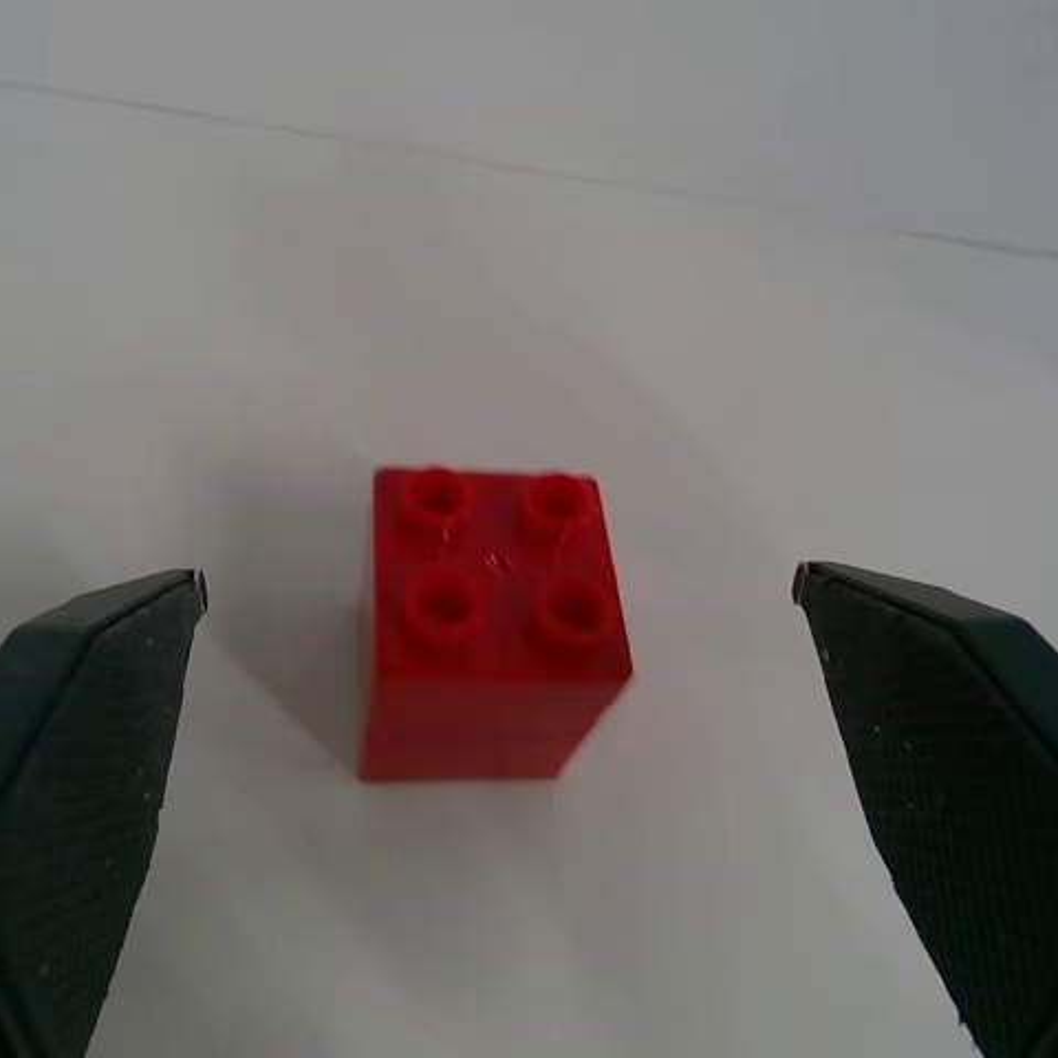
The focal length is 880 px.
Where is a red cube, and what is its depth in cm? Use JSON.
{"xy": [499, 638], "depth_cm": 10.4}
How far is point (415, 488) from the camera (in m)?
0.111
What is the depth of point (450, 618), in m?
0.104
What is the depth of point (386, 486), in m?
0.113
